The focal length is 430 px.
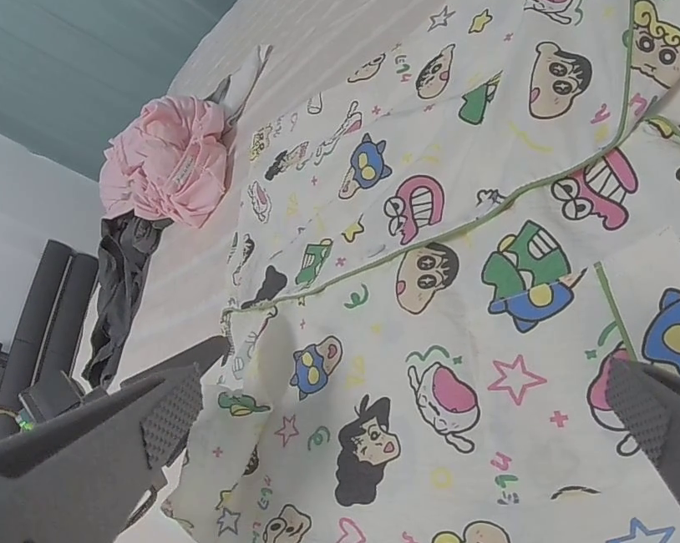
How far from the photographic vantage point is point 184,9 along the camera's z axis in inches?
58.42

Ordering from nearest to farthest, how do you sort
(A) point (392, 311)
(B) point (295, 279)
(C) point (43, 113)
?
1. (A) point (392, 311)
2. (B) point (295, 279)
3. (C) point (43, 113)

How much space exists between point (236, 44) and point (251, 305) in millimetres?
812

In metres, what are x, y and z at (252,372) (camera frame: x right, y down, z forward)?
(-0.069, 0.081, 0.349)

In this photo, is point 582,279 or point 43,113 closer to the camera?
point 582,279

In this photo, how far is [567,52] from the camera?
20.7 centimetres

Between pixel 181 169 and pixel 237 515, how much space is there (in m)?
0.446

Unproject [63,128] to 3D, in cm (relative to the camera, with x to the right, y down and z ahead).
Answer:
(-154.9, -69.6, 209.9)

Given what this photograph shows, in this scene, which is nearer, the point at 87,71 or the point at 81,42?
the point at 81,42

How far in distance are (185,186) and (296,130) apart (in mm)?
238

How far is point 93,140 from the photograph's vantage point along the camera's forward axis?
2171mm

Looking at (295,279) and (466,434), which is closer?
(466,434)

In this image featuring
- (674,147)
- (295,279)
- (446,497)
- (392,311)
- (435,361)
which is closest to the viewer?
(674,147)

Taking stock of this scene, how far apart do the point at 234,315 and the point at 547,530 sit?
32.0 centimetres

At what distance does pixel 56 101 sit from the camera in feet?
6.317

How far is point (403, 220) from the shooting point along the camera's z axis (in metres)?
0.282

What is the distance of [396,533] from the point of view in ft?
0.723

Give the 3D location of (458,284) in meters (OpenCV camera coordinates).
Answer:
(0.065, 0.008, 0.236)

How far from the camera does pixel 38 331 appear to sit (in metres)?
2.150

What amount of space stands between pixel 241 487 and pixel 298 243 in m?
0.200

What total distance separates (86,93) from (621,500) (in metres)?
2.401

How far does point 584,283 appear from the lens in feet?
0.592

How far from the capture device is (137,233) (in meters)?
0.763
